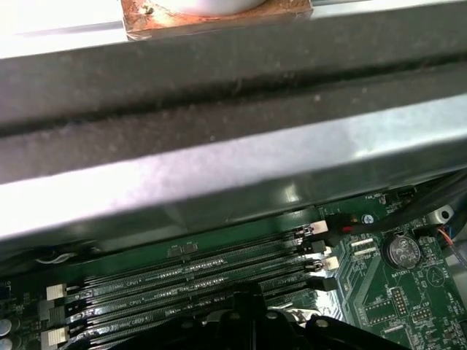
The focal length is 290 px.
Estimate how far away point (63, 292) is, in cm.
14.4
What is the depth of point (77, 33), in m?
0.226
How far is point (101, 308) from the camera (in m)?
0.156
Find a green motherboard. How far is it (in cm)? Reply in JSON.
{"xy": [93, 304], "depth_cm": 15.5}
